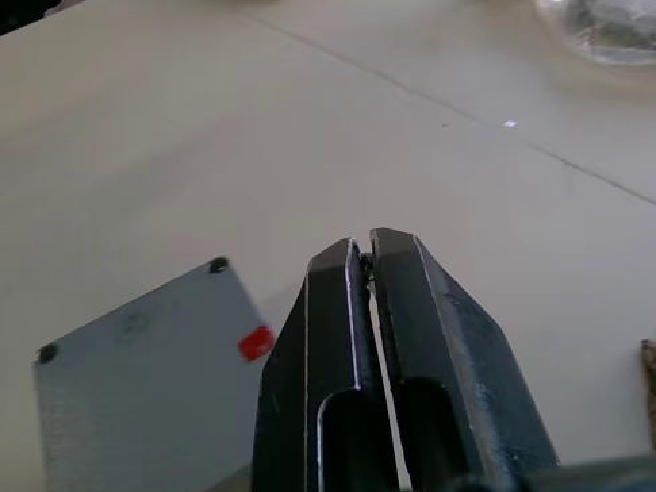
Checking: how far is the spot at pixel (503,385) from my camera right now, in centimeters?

approximately 6.3 cm

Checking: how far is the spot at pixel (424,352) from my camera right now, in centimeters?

approximately 6.4 cm

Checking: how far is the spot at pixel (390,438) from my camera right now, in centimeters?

approximately 6.5 cm

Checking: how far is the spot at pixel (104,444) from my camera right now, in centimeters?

approximately 14.0 cm

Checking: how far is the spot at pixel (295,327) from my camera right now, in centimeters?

approximately 7.5 cm

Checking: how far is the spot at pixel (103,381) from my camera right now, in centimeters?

approximately 15.4 cm

